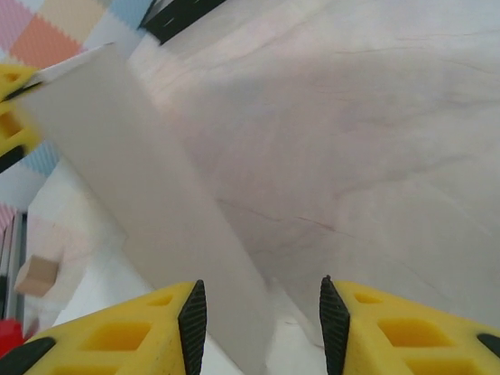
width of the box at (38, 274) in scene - 4.0 cm
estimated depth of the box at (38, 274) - 38.7 cm
